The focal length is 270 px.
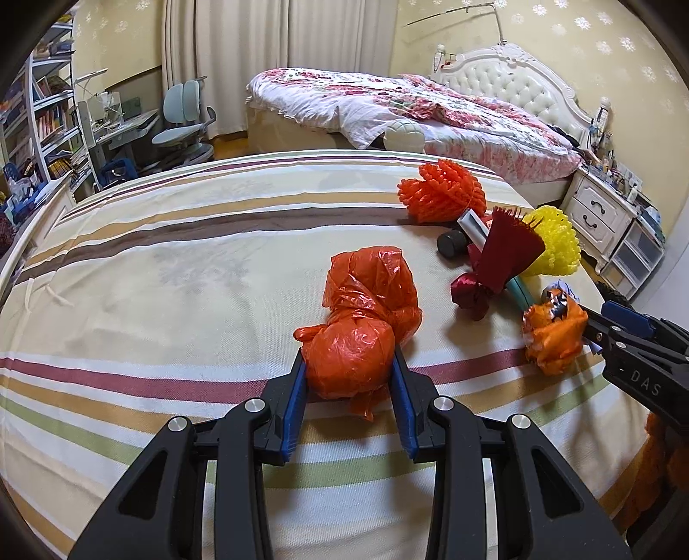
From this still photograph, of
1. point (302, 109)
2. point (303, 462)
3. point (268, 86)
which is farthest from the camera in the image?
point (268, 86)

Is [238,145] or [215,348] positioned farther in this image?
[238,145]

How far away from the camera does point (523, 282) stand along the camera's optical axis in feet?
0.491

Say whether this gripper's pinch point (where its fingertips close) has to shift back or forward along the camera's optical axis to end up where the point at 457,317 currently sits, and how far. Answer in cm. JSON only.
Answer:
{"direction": "forward", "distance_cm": 2.1}

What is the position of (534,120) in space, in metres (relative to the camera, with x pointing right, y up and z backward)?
(1.241, 1.128, -1.150)

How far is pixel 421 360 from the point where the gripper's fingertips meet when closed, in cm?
3.9

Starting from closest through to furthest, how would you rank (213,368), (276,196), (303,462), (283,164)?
1. (303,462)
2. (213,368)
3. (276,196)
4. (283,164)

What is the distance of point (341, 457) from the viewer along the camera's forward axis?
0.097 m

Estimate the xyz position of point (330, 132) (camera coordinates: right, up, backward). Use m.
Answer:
(-0.050, 0.432, -0.631)

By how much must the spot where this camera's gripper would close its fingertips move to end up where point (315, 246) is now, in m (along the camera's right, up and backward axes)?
(-0.023, 0.066, -0.056)

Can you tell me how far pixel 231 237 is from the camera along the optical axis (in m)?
0.189

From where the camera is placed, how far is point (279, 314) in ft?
0.477

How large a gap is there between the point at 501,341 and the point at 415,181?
0.136m

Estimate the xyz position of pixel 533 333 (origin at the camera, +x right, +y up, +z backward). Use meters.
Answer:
(0.105, -0.025, -0.122)

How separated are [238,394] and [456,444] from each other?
0.325ft

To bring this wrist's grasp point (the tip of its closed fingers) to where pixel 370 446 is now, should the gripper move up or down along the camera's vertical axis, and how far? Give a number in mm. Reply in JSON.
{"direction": "down", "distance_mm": 34}

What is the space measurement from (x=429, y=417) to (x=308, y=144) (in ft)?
3.303

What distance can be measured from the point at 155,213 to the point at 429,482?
317 millimetres

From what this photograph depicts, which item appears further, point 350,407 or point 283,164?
point 283,164

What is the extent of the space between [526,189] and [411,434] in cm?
131.3

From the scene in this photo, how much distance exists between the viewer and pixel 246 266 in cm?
17.0

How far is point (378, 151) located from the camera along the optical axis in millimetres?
335

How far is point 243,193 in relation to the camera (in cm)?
23.7

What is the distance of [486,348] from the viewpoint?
138 mm

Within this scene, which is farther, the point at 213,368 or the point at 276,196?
the point at 276,196

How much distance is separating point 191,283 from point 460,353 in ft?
0.573

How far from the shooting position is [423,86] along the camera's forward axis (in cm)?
170.8
